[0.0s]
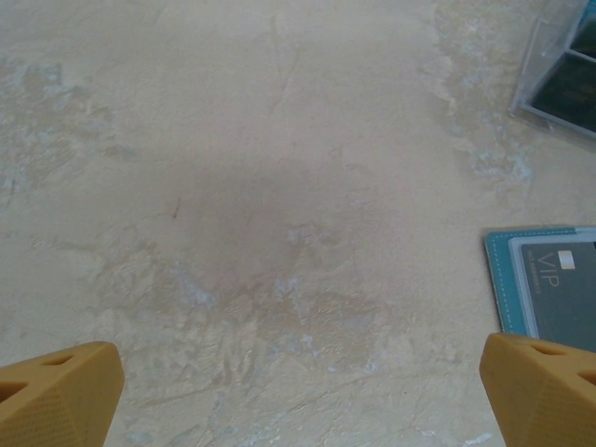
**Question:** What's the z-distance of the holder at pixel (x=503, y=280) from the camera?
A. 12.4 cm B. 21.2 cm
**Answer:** B.

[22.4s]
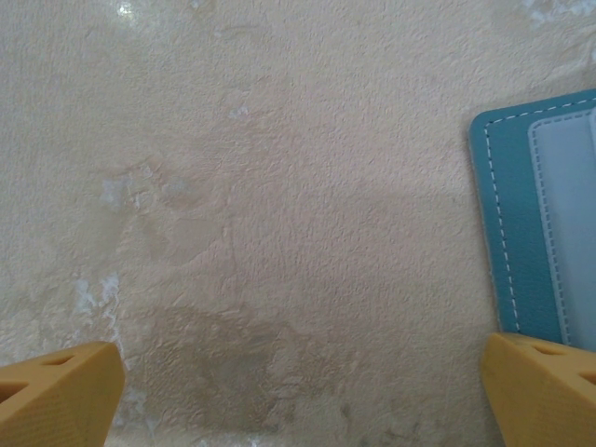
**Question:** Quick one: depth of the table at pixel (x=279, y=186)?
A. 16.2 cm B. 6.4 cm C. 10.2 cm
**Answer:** C.

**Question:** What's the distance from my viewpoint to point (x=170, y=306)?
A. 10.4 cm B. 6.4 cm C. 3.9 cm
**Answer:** A.

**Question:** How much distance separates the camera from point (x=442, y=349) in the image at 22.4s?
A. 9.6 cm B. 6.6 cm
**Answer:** A.

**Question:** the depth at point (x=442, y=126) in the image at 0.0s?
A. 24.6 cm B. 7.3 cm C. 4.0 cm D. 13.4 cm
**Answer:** A.

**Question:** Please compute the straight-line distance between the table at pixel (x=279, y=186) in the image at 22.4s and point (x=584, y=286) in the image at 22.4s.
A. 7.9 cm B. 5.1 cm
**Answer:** A.

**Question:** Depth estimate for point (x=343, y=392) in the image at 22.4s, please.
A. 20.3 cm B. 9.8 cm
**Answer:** B.

